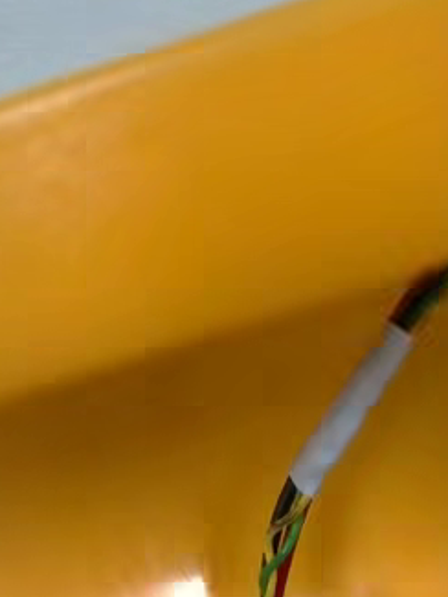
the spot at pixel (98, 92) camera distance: 10 cm
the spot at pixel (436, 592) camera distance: 11 cm
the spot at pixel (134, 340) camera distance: 11 cm
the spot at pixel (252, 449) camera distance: 11 cm
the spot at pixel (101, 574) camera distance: 12 cm
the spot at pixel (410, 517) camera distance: 11 cm
